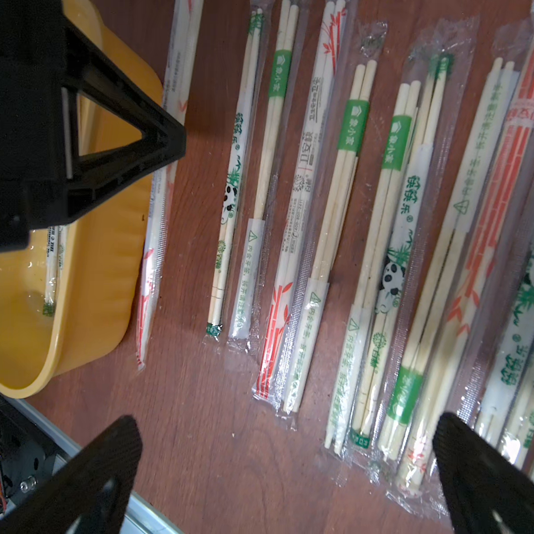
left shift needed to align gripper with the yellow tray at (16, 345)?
Yes

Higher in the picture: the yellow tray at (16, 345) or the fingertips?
The yellow tray at (16, 345)

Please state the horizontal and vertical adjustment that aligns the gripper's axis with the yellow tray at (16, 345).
Left: 22.5 centimetres, down: 7.6 centimetres

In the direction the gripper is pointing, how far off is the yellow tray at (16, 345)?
12.5 centimetres

